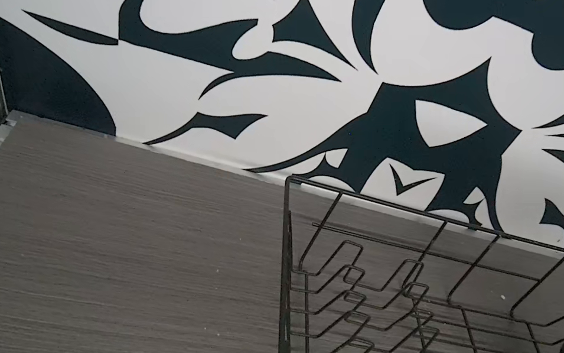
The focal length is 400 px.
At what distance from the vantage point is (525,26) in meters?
0.485

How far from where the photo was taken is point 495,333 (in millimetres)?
534

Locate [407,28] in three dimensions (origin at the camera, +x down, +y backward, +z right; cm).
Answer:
(-16.6, -48.8, 15.3)

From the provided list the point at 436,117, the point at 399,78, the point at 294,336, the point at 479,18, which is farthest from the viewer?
the point at 436,117

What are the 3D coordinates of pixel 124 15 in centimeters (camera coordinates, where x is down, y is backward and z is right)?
(-17.4, -48.0, -18.2)

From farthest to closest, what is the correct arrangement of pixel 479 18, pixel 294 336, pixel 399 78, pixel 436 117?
pixel 436 117 > pixel 399 78 > pixel 479 18 > pixel 294 336

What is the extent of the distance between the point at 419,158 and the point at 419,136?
0.133ft

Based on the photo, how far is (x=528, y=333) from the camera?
0.555 m

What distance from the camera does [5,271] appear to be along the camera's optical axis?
1.285 feet

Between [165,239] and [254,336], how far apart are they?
5.95 inches

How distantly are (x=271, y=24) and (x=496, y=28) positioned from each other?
0.895 ft

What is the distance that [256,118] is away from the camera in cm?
57.0

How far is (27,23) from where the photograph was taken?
488 mm

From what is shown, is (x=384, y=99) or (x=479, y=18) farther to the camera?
(x=384, y=99)

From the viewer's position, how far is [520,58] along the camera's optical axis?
20.06 inches

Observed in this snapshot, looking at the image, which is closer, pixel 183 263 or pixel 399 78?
pixel 183 263

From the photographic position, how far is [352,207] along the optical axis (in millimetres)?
618

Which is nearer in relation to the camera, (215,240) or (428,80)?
(215,240)

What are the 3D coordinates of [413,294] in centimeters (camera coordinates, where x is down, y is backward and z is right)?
(15.4, -53.6, 18.4)

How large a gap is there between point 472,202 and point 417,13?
339mm

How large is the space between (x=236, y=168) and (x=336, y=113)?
0.574 ft

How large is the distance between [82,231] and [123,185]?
7.8cm

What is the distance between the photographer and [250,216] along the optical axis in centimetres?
53.9
